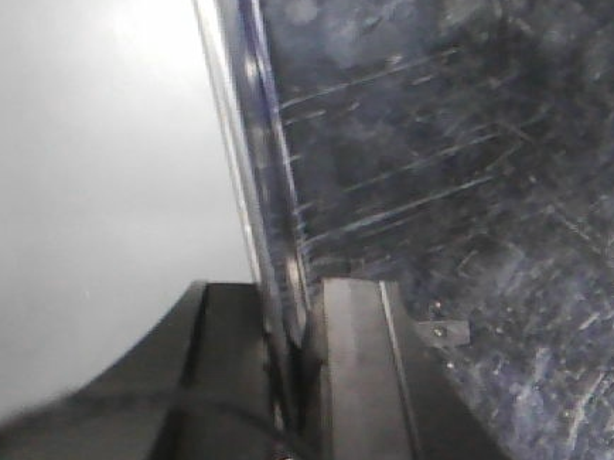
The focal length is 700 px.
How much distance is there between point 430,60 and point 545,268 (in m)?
0.062

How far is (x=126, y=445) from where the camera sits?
0.226 ft

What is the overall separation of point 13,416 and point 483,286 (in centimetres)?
29.1

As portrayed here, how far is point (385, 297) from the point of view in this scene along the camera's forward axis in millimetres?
116

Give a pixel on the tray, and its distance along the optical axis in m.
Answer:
(478,228), 0.183 m

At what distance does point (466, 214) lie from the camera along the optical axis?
0.597 feet

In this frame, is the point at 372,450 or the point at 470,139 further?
the point at 470,139

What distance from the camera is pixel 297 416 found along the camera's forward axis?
107mm

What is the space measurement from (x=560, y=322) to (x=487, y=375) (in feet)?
0.079

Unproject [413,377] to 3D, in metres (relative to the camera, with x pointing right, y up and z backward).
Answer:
(0.014, -0.020, -0.096)

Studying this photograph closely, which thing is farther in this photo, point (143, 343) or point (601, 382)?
point (601, 382)

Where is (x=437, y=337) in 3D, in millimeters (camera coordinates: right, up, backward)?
(34, -28, -189)

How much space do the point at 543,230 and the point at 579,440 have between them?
0.060m

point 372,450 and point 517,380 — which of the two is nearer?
point 372,450

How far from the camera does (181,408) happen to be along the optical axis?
0.272ft

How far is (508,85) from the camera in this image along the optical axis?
176 mm

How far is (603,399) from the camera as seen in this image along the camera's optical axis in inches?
7.77

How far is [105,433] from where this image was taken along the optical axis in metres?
0.071
